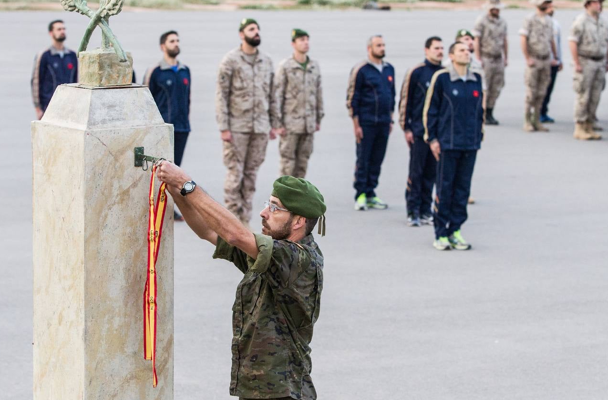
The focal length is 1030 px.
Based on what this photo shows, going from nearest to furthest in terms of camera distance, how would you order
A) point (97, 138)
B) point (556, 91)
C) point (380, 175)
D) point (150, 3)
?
point (97, 138)
point (380, 175)
point (556, 91)
point (150, 3)

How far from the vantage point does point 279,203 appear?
4.73 m

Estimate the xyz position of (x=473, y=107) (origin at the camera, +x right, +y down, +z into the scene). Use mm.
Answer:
(1731, -943, 10498)

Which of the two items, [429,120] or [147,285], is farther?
[429,120]

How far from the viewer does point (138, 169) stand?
431cm

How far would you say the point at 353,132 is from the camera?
17.9m

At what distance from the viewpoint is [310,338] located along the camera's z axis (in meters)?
4.87

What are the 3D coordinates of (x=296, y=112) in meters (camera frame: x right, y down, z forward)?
(-0.09, -1.03, 12.04)

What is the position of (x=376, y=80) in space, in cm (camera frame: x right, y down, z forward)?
(87, -143, 1232)

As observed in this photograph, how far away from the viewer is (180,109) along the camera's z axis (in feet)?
38.2

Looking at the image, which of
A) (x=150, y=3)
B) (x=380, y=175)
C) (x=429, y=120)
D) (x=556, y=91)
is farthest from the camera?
(x=150, y=3)

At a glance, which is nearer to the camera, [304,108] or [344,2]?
[304,108]

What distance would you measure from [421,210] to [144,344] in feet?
25.9

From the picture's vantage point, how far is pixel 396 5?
53819mm

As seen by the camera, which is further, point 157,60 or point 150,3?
point 150,3

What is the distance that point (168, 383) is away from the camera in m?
4.60

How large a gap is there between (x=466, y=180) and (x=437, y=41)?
2118 millimetres

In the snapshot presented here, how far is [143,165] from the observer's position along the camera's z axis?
4.32 m

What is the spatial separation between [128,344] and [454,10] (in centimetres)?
4795

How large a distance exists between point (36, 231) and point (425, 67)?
26.6 feet

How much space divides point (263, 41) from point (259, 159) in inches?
790

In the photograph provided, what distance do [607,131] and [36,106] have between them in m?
10.4

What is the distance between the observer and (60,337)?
172 inches
